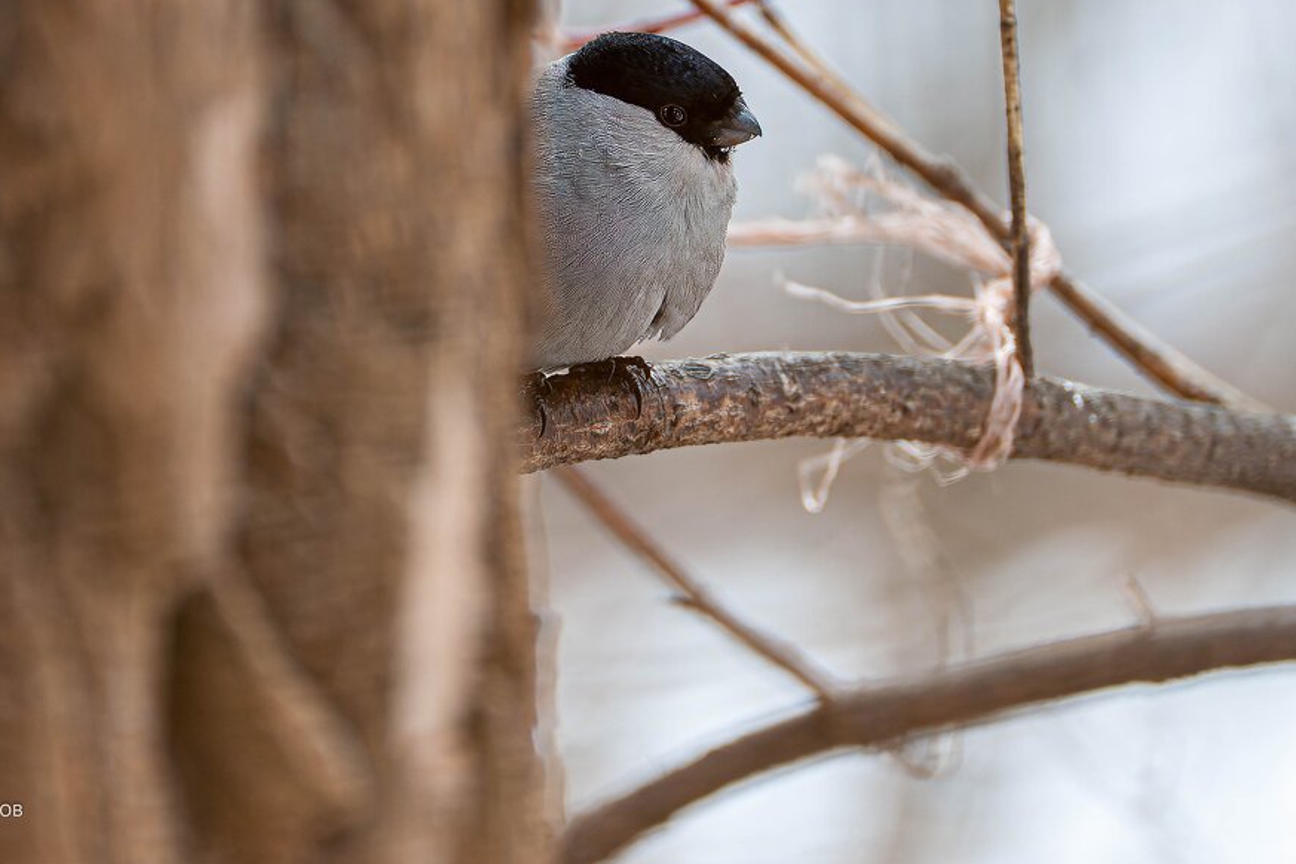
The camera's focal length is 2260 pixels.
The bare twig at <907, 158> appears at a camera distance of thirty-seven centimetres.
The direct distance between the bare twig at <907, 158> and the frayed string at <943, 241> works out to two centimetres.
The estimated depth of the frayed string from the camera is thirty-nine centimetres.
